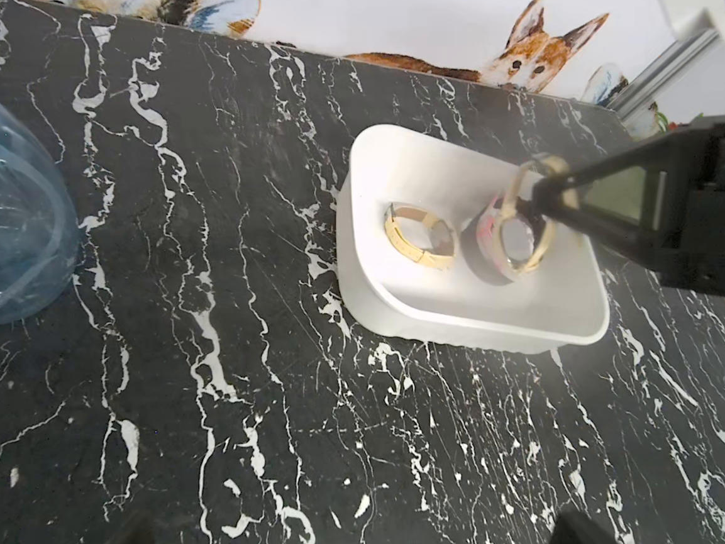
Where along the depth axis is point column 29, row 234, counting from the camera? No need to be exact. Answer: 8in
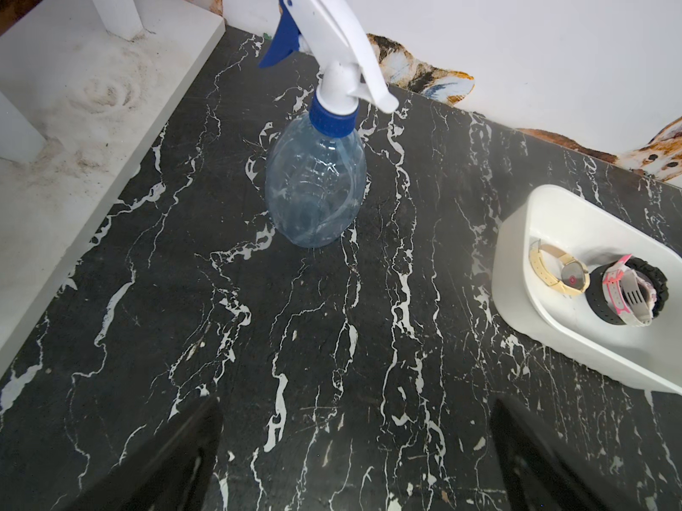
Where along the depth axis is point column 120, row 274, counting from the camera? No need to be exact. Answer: 10in
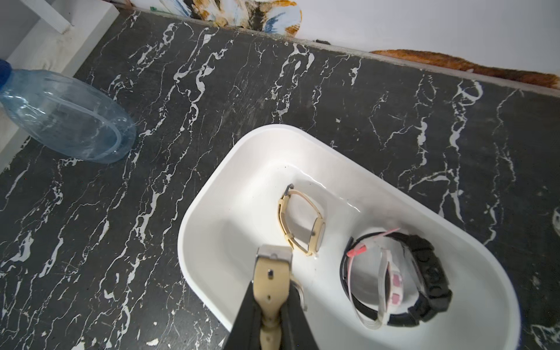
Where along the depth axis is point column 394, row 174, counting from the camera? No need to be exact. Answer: 9in
